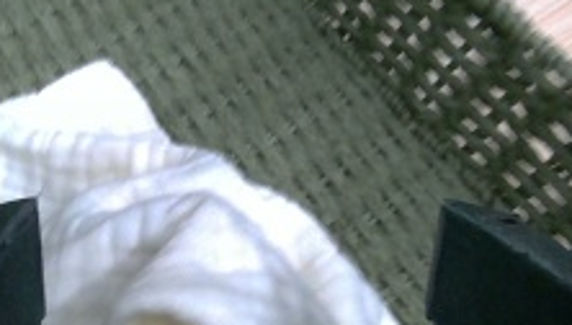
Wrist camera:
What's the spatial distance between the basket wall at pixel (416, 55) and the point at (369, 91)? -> 27 millimeters
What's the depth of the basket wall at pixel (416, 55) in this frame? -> 217 millimeters
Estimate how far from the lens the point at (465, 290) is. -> 95 millimeters
